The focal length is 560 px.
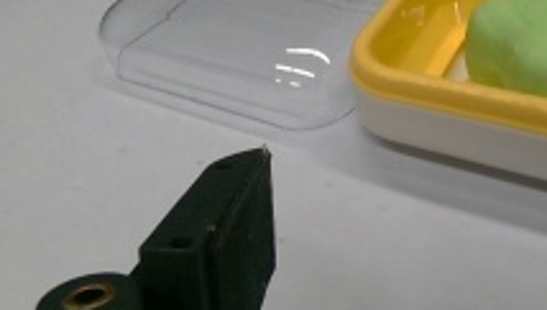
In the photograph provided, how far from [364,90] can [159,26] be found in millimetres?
151

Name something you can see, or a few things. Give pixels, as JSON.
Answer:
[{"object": "clear plastic lid", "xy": [246, 26]}]

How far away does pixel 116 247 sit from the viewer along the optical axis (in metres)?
0.20

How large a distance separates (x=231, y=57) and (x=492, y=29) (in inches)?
5.19

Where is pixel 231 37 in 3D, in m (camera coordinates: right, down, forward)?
(-0.019, -0.058, 0.282)

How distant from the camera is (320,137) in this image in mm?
217

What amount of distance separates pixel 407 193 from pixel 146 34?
0.565 feet

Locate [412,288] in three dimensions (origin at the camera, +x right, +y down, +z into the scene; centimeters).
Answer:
(4.2, 4.0, 16.1)

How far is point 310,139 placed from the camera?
0.712ft

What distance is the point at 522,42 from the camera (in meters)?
0.16

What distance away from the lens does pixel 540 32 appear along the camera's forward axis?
0.524ft

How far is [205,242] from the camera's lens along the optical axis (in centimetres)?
7.2

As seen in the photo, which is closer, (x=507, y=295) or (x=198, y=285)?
(x=198, y=285)

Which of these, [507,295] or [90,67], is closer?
[507,295]

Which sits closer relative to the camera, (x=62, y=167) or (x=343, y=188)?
(x=343, y=188)

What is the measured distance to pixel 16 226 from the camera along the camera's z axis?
0.724 ft

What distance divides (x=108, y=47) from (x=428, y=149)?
0.545ft

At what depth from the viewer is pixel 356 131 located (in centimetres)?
21.4
